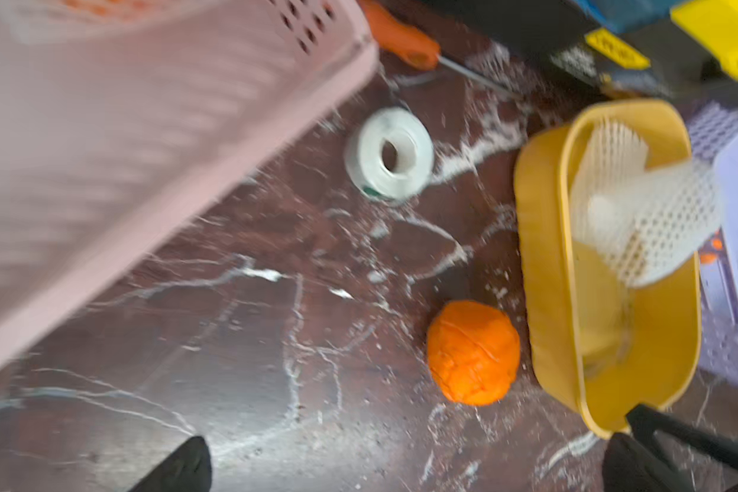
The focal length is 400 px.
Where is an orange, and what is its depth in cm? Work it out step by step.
Position in the image: (472, 336)
Opposite edges: (427, 353), (520, 353)
Apparent size = 520 - 427 = 93 px
Actual size ~ 6.3 cm
Depth = focal length * actual size / apparent size = 400 * 6.3 / 93 = 27.1 cm
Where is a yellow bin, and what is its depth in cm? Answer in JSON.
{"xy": [570, 307], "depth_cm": 28.8}
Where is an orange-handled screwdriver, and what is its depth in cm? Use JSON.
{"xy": [405, 41], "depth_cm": 26.6}
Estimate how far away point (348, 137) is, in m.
0.27
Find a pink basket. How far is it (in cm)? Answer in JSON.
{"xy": [35, 161], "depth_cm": 19.5}
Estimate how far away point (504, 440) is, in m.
0.35
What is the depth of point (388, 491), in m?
0.30
